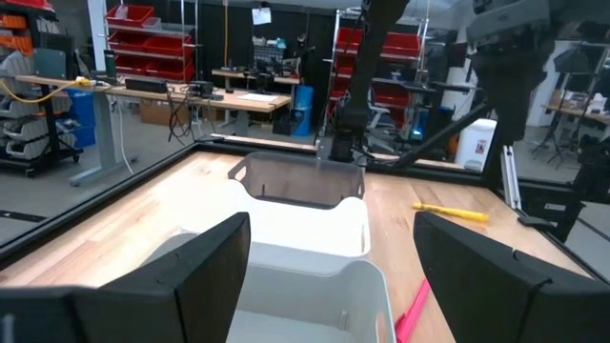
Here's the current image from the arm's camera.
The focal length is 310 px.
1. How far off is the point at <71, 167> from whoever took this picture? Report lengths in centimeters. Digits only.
270.7
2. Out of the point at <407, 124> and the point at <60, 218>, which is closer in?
point at <60, 218>
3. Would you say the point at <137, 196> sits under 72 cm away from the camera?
yes
